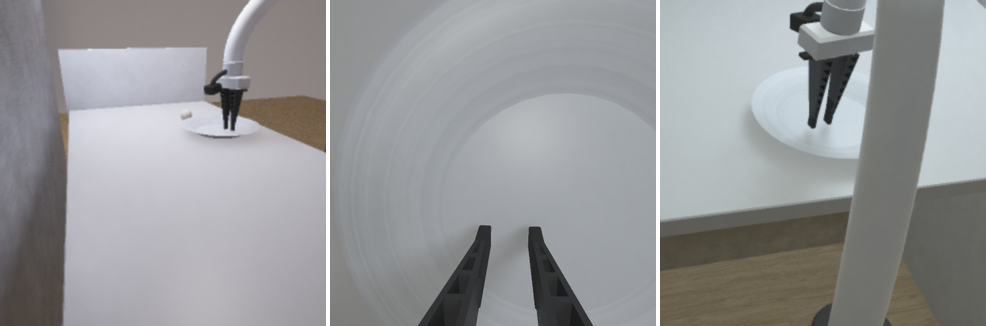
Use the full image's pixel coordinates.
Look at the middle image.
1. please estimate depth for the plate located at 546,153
approximately 12.2 cm
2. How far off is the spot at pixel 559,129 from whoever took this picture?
approximately 11.9 cm
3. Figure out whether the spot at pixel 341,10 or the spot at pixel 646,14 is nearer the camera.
the spot at pixel 646,14
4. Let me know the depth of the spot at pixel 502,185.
approximately 13.0 cm
